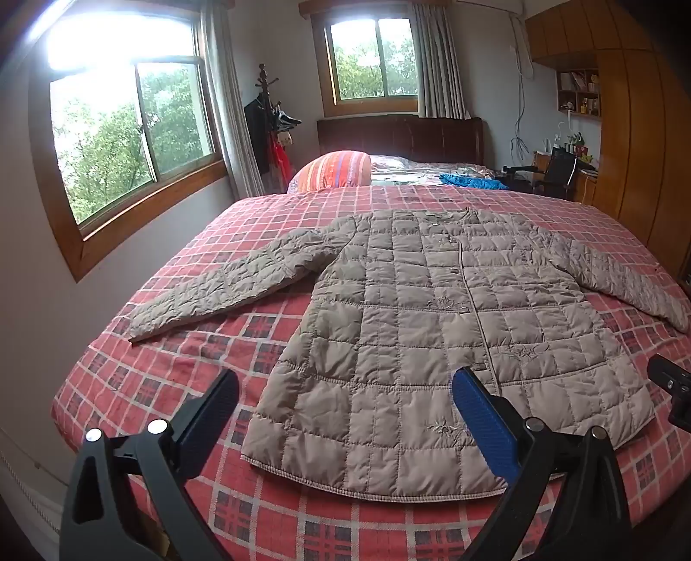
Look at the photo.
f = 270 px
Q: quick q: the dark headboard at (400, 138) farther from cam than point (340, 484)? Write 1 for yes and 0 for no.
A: 1
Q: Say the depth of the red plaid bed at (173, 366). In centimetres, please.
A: around 31.4 cm
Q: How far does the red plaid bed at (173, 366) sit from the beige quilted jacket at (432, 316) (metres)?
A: around 0.364 m
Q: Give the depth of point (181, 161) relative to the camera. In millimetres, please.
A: around 1446 mm
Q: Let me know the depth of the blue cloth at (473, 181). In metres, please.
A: around 1.648 m
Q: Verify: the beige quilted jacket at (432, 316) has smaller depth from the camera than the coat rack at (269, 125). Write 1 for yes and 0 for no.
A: 1
